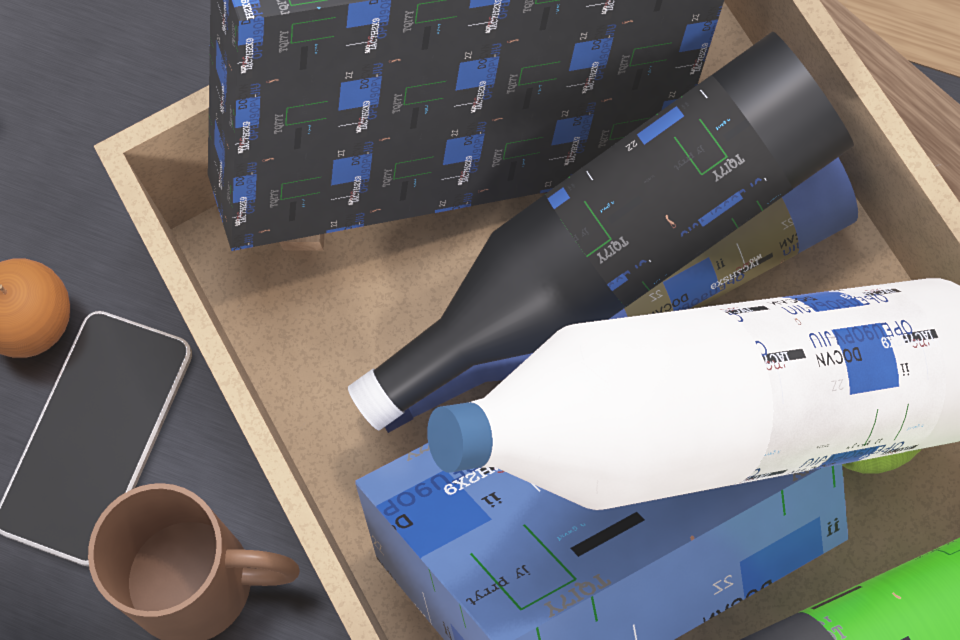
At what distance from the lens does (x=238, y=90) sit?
1.072 m

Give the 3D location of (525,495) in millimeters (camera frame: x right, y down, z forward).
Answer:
(24, 93, 1092)

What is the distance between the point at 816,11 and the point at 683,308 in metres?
0.185

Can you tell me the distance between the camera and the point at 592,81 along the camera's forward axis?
1.162 metres

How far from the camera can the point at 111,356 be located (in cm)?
126.3

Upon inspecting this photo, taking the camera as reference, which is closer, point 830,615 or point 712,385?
point 712,385

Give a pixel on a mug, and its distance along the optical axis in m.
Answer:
(174, 560), 1.221 m

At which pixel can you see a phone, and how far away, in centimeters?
(93, 433), 124.7 centimeters

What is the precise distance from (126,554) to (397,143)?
0.290 m

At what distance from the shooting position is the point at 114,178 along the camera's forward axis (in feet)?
3.861

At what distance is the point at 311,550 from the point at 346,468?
0.140 m

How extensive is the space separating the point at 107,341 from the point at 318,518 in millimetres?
212

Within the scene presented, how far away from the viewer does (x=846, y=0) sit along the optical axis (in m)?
2.283

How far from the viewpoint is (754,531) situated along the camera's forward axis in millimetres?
1067

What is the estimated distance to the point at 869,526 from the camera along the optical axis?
118.8 centimetres

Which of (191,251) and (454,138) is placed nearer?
(454,138)

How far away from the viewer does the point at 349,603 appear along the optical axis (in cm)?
108.2

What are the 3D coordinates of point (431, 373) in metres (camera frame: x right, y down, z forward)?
(-0.026, 0.029, 1.129)

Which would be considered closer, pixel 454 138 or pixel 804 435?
pixel 804 435
